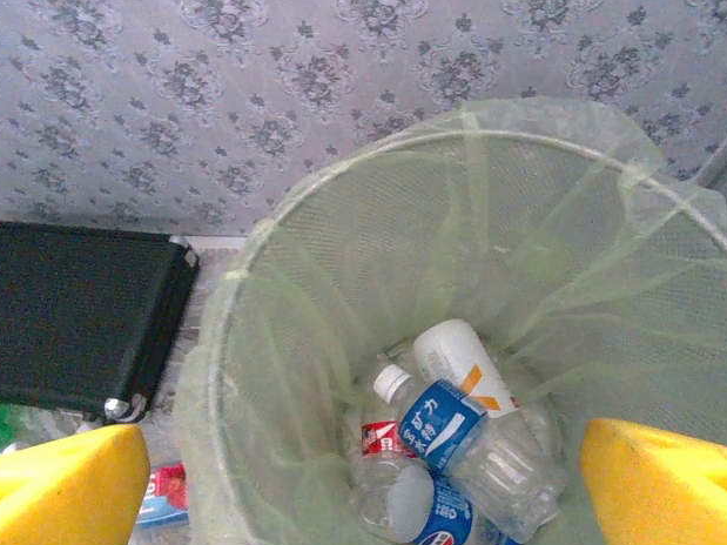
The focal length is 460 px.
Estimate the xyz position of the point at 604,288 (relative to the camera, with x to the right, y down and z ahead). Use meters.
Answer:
(0.153, 0.010, 0.291)

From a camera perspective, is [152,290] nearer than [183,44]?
No

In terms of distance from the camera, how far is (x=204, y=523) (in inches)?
7.13

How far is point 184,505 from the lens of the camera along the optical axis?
40.0 cm

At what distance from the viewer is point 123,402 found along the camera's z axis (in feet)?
1.46

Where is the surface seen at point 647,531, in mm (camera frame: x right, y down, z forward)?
(46, 42, 75)

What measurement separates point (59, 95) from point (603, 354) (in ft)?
1.67

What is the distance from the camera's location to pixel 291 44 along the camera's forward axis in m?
0.35

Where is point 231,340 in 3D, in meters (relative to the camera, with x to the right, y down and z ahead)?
(-0.064, 0.033, 0.224)

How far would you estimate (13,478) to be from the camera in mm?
70

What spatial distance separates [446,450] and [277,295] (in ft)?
0.62

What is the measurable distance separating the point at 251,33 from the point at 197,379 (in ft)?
0.88

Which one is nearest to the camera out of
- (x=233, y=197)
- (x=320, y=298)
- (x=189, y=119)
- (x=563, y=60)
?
(x=320, y=298)

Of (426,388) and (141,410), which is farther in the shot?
(141,410)

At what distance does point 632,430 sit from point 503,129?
21.2 cm

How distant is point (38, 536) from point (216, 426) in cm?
13.8

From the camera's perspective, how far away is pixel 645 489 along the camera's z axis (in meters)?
0.07

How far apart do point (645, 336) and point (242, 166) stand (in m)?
0.40

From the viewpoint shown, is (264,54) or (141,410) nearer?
(264,54)

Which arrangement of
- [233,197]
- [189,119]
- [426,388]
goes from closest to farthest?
[426,388] < [189,119] < [233,197]

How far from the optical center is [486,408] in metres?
0.40

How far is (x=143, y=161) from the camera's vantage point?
0.49 m

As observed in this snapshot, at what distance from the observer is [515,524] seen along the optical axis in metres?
0.34
